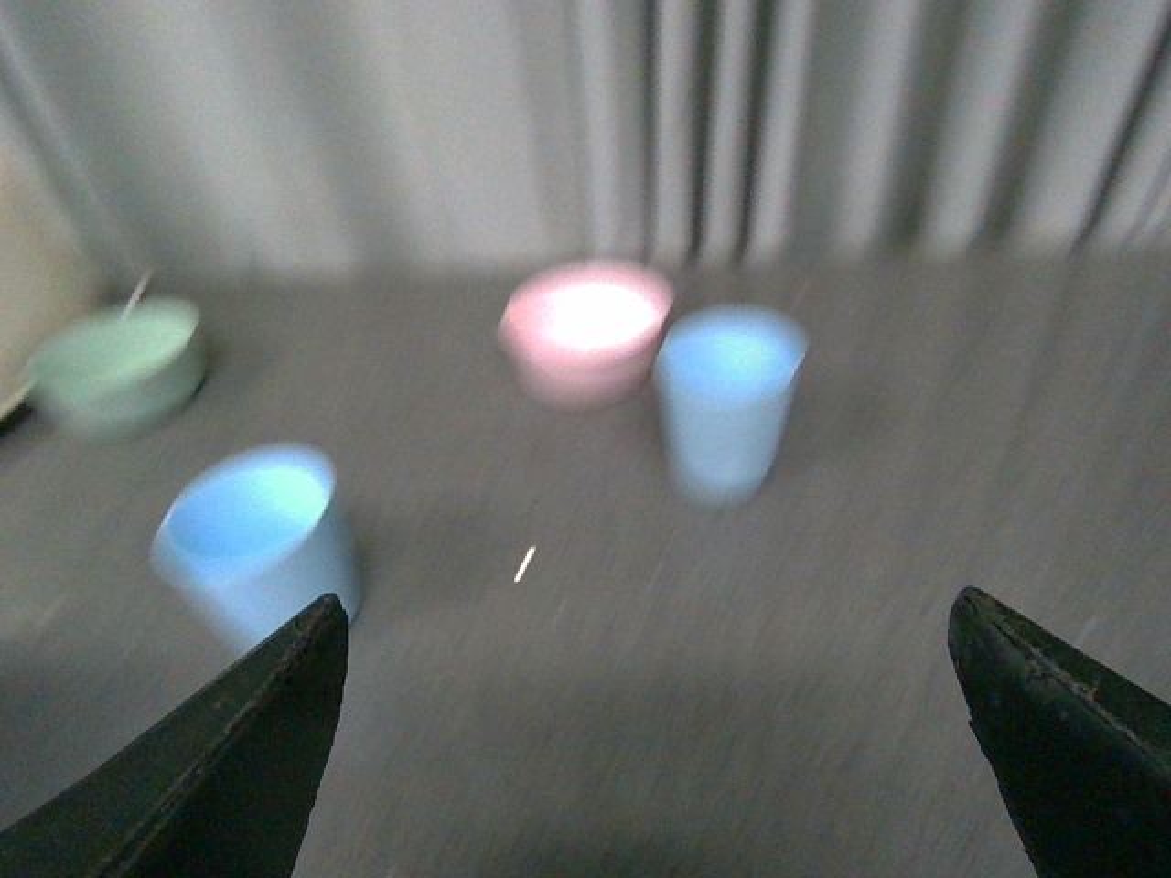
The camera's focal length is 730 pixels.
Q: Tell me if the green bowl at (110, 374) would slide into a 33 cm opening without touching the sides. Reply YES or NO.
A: YES
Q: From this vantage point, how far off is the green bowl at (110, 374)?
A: 58.9 cm
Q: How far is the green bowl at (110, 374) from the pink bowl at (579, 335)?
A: 38.3 cm
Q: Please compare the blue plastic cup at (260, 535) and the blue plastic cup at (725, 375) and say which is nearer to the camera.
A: The blue plastic cup at (260, 535)
